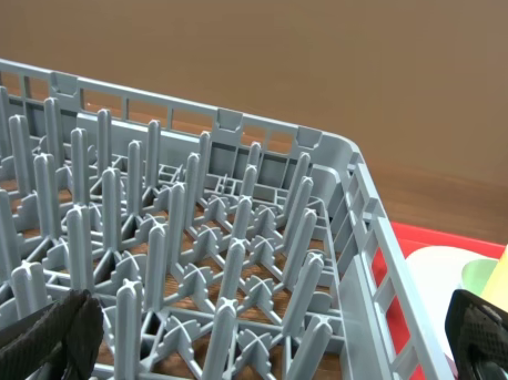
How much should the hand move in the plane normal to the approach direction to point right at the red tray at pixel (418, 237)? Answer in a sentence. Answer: You'd move 17.5 cm to the right and 18.1 cm down.
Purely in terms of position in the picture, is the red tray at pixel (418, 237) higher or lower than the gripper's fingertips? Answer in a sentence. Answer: In the picture, the red tray at pixel (418, 237) appears higher than the gripper's fingertips.
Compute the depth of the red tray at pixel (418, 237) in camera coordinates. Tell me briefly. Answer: Maybe 43.7 cm.
